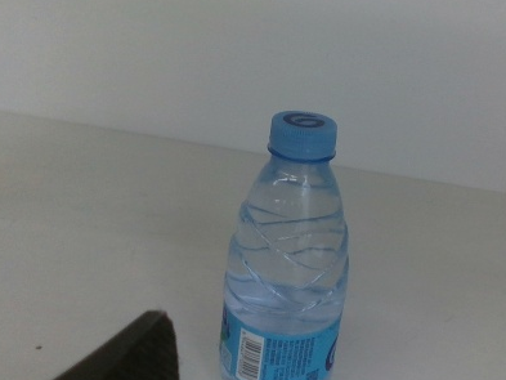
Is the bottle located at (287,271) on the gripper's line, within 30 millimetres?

nope

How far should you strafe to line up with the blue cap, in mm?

left 16 millimetres

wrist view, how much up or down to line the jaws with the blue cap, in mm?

up 5 millimetres

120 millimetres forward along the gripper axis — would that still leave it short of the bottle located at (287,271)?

yep

